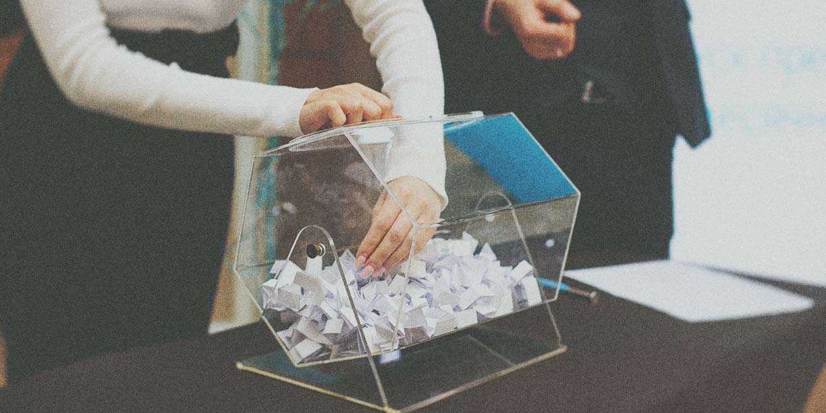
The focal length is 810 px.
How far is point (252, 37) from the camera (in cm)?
94.7
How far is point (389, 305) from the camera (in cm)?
69.9
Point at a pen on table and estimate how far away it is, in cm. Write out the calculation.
Position in the image: (571, 289)
Opposite edges: (539, 280), (599, 298)
Size in pixels = √((599 − 539)² + (298 − 280)²) = 63 px
Actual size ≈ 7.4 cm
Depth = focal length × actual size ÷ size in pixels = 810 × 7.4 ÷ 63 = 95.1 cm
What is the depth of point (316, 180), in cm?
74.2
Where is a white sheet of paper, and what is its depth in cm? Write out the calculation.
Position in the image: (692, 290)
Opposite edges: (565, 272), (810, 307)
Size in pixels = √((810 − 565)² + (307 − 272)²) = 247 px
Actual size ≈ 31.2 cm
Depth = focal length × actual size ÷ size in pixels = 810 × 31.2 ÷ 247 = 102.3 cm
